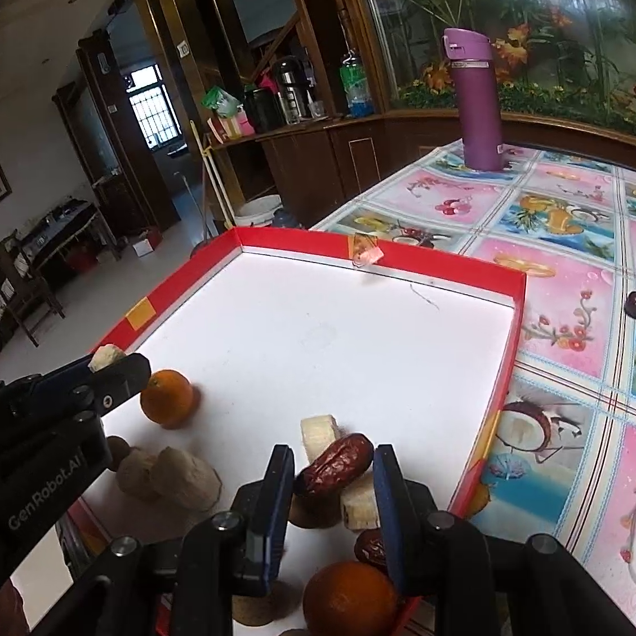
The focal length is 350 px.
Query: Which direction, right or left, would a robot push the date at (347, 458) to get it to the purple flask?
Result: right
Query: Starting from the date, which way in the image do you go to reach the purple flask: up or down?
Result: up
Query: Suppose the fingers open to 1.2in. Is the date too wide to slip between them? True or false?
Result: false
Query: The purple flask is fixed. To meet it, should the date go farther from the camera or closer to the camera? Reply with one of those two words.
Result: farther
